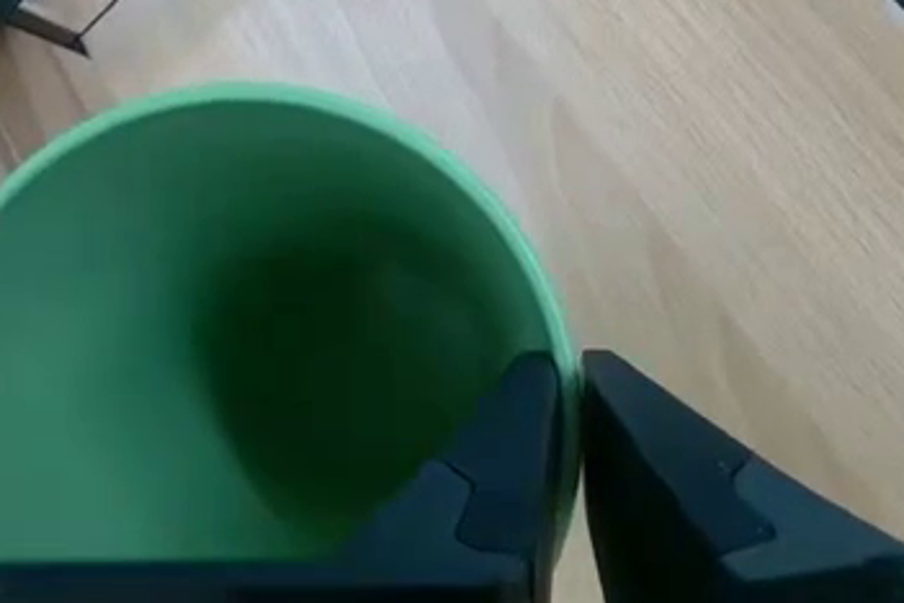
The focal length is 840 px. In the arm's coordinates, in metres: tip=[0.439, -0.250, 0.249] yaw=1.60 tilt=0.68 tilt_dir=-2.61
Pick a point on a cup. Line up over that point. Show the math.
Cup: at (212, 336)
Spot straight below the gripper: (694, 405)
Offset right in the image ~ -0.073 m
Offset up in the image ~ 0.011 m
Image right, in the arm's axes = (cos(yaw), sin(yaw)) = (cos(1.60), sin(1.60)) = (-0.029, 1.000)
Image up, in the arm's axes = (-sin(yaw), cos(yaw)) = (-1.000, -0.029)
Move = offset right * image right + offset up * image up = -0.073 * (-0.029, 1.000) + 0.011 * (-1.000, -0.029) = (-0.009, -0.073) m
New position = tip + move = (0.439, -0.250) + (-0.009, -0.073) = (0.430, -0.323) m
Distance to move = sqrt((-0.009)**2 + (-0.073)**2) = 0.074 m
Lined up already (within 0.02 m)? 0.074 >= 0.02, so no
